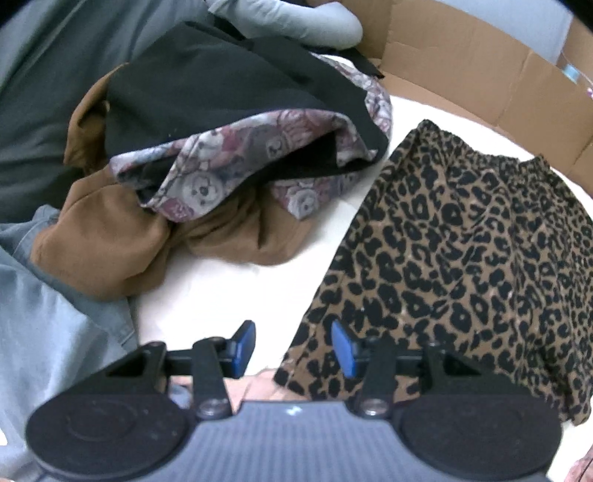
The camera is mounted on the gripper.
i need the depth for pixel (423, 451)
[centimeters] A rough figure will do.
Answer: 4 cm
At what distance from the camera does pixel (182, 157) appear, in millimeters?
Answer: 163 mm
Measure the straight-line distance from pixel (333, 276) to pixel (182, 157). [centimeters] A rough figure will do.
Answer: 15 cm
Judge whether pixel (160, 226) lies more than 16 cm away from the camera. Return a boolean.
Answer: true
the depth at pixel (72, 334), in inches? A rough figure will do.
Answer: 6 in
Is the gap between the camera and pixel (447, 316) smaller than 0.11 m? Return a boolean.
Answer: false
